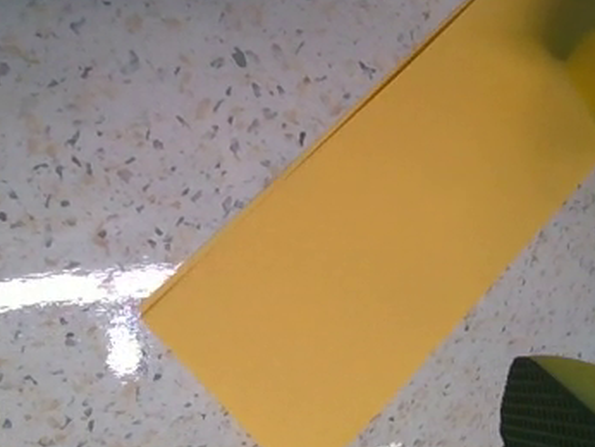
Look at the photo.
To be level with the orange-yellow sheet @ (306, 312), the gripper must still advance 0.079 metres.
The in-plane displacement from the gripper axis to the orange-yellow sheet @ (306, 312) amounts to 0.018 metres right and 0.057 metres down.
